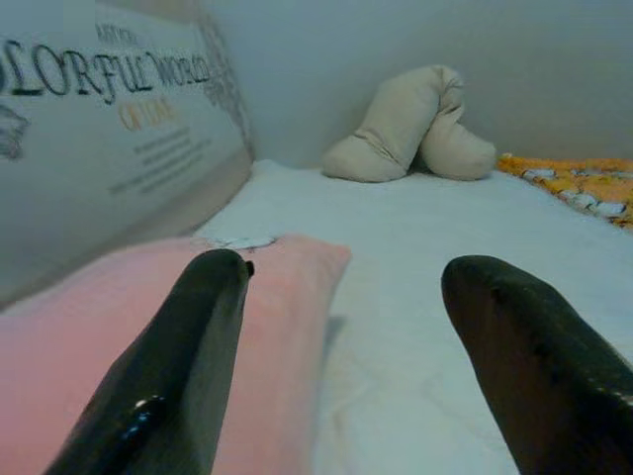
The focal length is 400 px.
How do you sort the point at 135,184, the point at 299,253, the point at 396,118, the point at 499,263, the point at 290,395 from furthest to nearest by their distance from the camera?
the point at 396,118 > the point at 135,184 > the point at 299,253 > the point at 290,395 > the point at 499,263

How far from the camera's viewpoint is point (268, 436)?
19.3 centimetres

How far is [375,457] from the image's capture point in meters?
0.300

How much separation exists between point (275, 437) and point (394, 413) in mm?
175

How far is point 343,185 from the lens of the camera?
1017 mm

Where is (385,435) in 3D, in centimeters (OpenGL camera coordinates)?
(5.4, -15.7, -31.8)

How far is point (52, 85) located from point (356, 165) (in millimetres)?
708

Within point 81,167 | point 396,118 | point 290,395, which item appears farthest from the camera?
point 396,118

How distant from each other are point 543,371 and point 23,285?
459mm

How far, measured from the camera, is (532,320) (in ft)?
0.231

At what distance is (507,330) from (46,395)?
0.211 metres

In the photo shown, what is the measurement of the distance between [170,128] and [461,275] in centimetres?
71.3

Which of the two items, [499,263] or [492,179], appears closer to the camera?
[499,263]

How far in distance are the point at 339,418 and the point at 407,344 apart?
0.125 metres

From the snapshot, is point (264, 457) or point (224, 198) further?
point (224, 198)

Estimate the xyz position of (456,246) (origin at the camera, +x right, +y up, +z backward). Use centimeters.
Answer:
(23.3, -1.8, -67.1)

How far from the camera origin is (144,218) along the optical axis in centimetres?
60.1

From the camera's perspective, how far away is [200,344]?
0.065 metres

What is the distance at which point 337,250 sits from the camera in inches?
15.50

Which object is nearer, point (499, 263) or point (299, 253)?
point (499, 263)

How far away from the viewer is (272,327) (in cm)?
24.8

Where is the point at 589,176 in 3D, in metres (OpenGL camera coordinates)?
(0.729, 0.159, -1.073)

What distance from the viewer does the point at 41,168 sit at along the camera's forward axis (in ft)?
1.395
